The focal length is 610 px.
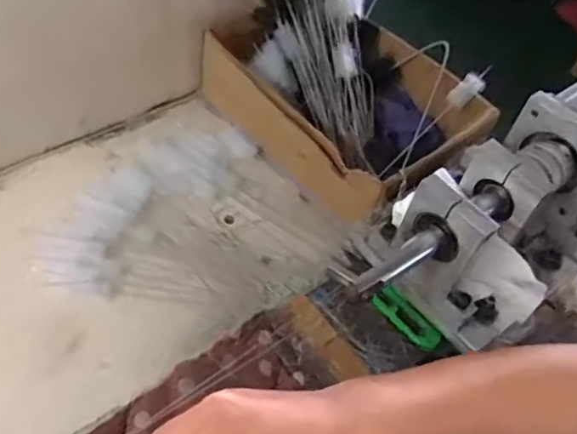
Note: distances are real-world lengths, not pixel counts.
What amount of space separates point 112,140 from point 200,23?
0.168 metres

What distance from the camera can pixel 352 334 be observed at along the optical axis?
1.677ft

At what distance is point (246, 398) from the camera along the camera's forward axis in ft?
1.098

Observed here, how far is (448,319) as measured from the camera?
491 mm

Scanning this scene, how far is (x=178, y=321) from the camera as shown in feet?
1.771

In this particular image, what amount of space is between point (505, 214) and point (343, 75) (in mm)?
254

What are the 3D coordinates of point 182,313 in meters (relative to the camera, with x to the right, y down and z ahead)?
(-0.097, 0.088, 0.546)

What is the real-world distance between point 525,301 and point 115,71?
461mm

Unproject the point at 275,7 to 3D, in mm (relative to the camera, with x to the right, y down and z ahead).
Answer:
(-15, -235, 682)

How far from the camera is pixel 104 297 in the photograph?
0.535 meters

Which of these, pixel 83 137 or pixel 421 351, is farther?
pixel 83 137

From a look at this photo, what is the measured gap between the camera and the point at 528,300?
49.9 centimetres

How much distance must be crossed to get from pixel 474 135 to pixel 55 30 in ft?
1.434

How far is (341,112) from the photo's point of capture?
2.203 feet

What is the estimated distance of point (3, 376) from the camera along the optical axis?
1.577ft

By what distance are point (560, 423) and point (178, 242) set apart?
1.193ft

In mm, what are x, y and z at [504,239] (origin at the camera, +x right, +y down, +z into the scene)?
(169, 18, 495)

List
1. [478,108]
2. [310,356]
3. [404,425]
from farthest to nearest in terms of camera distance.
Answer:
[478,108], [310,356], [404,425]

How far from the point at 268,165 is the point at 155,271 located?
17.7 cm

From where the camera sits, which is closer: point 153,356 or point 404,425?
point 404,425

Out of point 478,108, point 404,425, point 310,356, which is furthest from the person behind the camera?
point 478,108

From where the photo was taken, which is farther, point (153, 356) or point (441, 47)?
point (441, 47)

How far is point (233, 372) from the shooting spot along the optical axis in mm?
447
